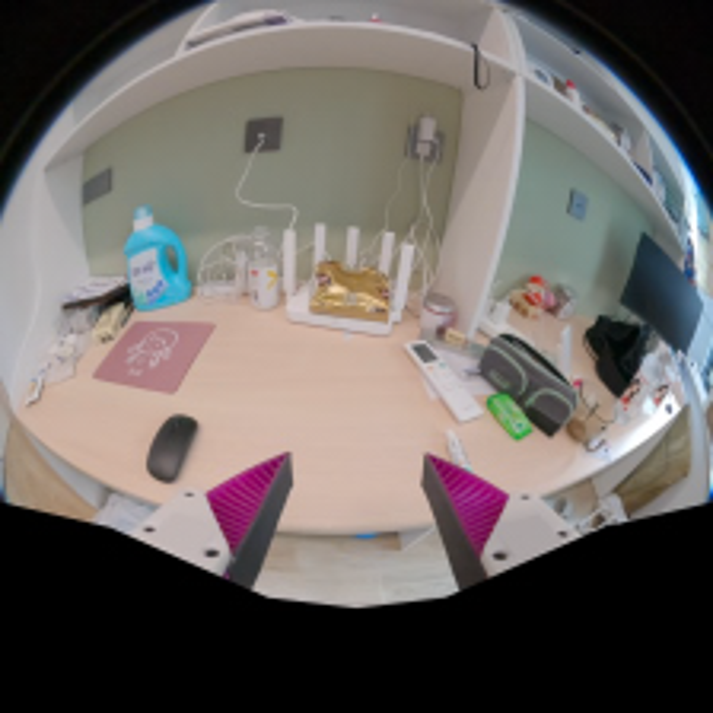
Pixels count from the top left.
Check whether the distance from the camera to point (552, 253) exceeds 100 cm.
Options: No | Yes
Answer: No
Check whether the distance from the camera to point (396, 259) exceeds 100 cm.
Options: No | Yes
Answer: No
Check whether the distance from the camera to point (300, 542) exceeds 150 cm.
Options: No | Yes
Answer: No
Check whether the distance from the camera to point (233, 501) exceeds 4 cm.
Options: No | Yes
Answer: Yes
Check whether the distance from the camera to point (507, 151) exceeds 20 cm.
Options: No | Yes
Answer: Yes
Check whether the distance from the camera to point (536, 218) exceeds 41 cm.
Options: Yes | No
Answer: Yes
